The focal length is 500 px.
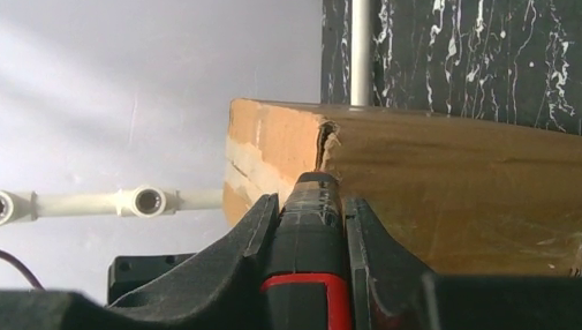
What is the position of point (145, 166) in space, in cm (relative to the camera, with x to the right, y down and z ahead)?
(-24.9, 0.2, 89.1)

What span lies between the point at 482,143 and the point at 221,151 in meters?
0.675

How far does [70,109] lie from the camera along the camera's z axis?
855 mm

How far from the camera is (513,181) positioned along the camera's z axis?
0.299m

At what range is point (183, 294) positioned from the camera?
8.0 cm

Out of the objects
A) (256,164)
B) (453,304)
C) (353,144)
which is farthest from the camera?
(256,164)

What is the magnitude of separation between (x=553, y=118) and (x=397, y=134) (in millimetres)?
174

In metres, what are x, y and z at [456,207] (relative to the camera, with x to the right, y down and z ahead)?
(0.098, 0.025, 0.288)

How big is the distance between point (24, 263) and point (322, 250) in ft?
2.867

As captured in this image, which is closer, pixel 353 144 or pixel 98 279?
pixel 353 144

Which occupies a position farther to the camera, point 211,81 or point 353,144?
point 211,81

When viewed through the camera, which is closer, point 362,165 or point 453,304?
point 453,304

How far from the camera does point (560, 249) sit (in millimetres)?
324

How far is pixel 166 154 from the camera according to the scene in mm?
899

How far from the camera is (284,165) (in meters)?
0.328

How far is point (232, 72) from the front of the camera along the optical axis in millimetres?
919

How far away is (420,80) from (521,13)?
17.1 centimetres

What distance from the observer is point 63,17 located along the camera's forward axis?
2.765 feet

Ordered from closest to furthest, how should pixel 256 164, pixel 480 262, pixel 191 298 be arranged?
pixel 191 298, pixel 480 262, pixel 256 164

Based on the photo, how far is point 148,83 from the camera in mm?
883

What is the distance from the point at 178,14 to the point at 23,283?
514mm

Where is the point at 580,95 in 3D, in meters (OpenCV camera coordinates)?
(0.212, -0.051, 0.345)

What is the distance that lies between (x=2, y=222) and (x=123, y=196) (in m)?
0.118
